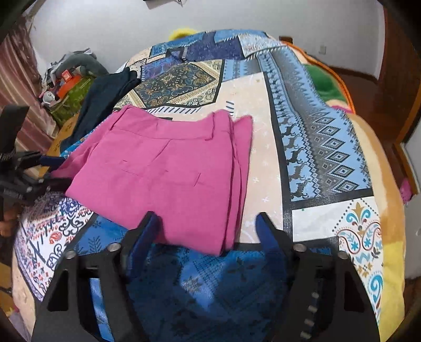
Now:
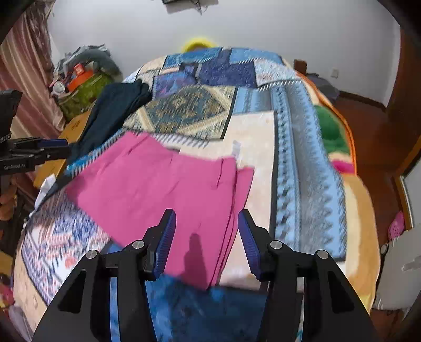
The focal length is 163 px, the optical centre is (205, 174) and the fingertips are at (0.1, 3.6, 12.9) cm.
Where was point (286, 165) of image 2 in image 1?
[285, 111]
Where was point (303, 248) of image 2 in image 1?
[323, 182]
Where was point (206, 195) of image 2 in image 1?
[203, 148]
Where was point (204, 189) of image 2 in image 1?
[199, 143]
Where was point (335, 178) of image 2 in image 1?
[338, 111]
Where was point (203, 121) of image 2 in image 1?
[194, 91]
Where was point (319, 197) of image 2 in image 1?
[327, 128]
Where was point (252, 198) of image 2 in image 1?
[255, 142]
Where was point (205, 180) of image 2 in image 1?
[199, 136]
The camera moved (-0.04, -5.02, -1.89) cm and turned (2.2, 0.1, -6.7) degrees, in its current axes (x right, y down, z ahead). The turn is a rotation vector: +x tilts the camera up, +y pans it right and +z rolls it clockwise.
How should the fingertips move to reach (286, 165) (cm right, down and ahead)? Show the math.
Match in image 1: (285, 111)
Lens distortion: too large to triangulate
Depth by eye ≈ 20.3 cm
Right of the camera ≈ 11.2 cm
Down from the camera ≈ -1.2 cm
Offset = (right, down, depth) - fingertips = (11.2, -1.2, 20.3) - (0.1, 3.6, 12.9) = (11.1, -4.8, 7.4) cm
If I closed now, would that point be between the fingertips? no
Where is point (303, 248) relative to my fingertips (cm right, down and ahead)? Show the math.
Match in image 1: (323, 182)
Lens distortion: too large to triangulate
Depth by eye ≈ 12.6 cm
Right of the camera ≈ 9.6 cm
Down from the camera ≈ 7.3 cm
Offset = (right, down, depth) - fingertips = (9.6, 7.3, 12.6) - (0.1, 3.6, 12.9) = (9.5, 3.7, -0.3) cm
If I closed now, would that point be between the fingertips? no
